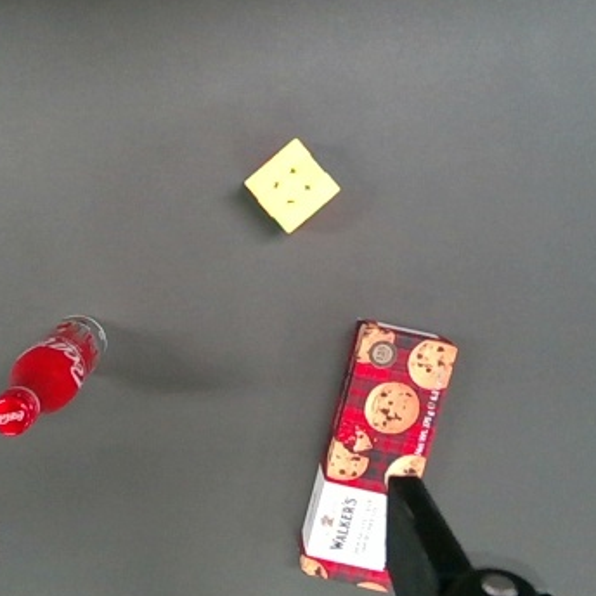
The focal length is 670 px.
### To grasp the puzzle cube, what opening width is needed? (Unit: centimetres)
5.6

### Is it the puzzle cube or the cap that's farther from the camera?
puzzle cube

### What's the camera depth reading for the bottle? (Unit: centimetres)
49.6

